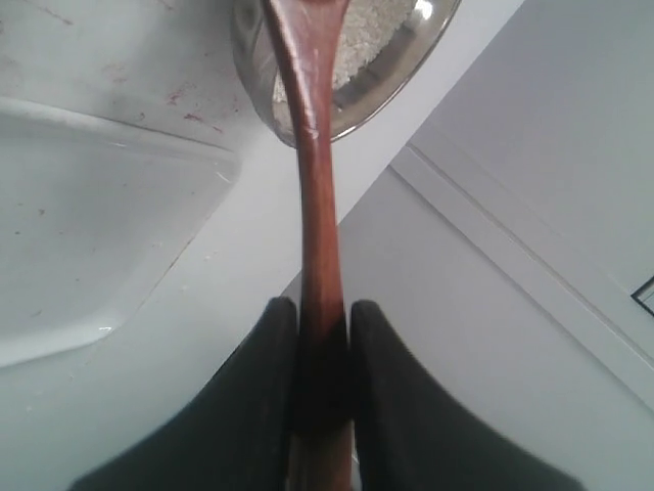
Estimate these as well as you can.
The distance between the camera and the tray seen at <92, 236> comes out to 31.8 cm.
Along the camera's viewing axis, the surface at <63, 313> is 35.0 cm out.
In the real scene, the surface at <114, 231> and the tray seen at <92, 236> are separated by 1.6 cm, point to point.
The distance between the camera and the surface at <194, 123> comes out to 31.6 cm.
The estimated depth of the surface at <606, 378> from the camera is 93.9 cm.
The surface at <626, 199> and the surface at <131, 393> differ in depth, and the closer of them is the surface at <131, 393>.
